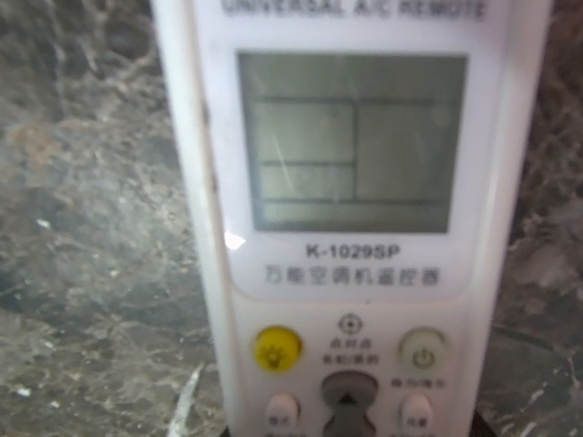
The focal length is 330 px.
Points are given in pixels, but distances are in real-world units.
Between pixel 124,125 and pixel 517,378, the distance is 109 millimeters.
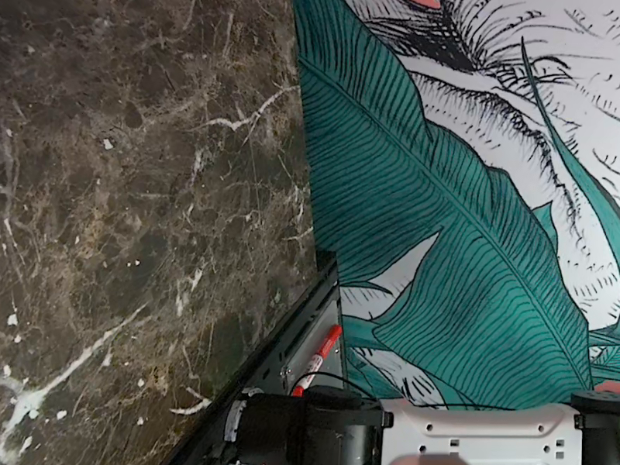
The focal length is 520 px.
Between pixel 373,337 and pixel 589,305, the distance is 335 millimeters.
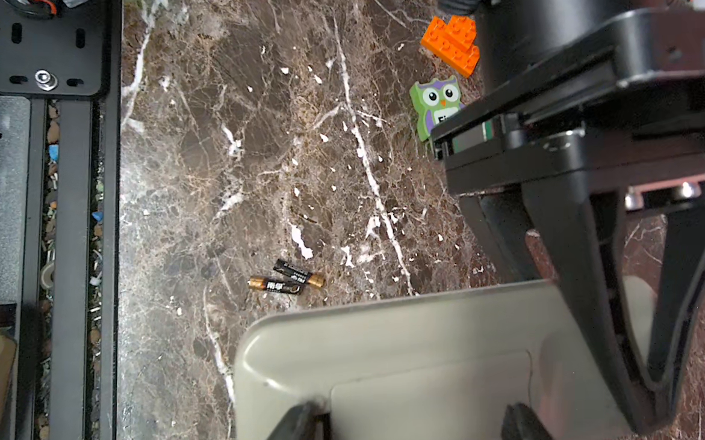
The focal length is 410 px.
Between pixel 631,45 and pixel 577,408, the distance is 99 millimeters.
